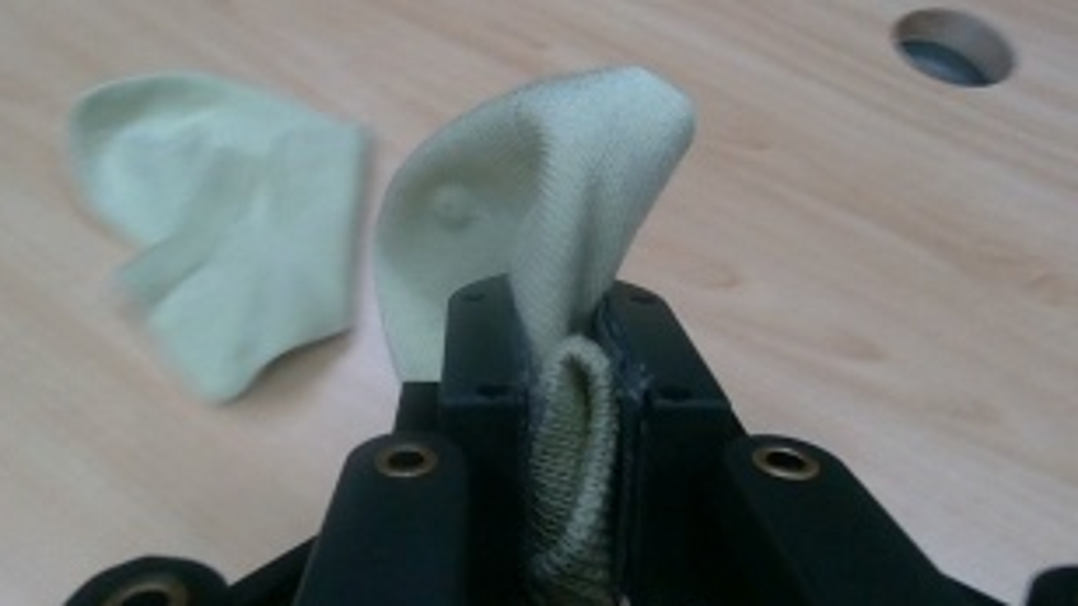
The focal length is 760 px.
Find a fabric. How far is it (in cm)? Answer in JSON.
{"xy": [222, 173], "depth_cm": 26.6}
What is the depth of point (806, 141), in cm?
29.2
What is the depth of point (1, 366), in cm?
23.6
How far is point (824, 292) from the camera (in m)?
0.255
